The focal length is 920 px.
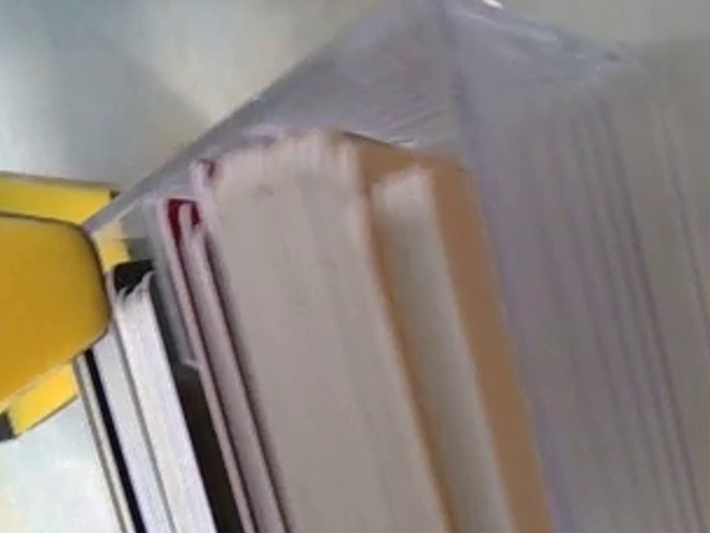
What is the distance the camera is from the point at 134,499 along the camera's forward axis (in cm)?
12.6

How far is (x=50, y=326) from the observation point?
0.12 meters

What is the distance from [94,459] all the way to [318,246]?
204 millimetres

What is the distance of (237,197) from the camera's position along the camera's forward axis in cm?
9.1

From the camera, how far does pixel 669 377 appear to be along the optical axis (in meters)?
0.12

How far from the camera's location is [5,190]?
0.614 feet

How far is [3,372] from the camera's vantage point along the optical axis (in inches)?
4.45

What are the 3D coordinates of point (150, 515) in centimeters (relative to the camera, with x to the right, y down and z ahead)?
(-2.8, 3.4, 12.3)

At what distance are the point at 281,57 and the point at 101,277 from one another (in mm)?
67

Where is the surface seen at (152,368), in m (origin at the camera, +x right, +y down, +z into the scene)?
(-0.026, 0.013, 0.117)

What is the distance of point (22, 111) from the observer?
0.25m

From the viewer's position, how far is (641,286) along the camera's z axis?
0.389 feet

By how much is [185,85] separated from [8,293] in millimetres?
92

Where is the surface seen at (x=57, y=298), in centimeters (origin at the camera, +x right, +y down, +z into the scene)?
(-3.8, 0.4, 11.8)

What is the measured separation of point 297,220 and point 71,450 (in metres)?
0.22

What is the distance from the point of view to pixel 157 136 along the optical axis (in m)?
0.21
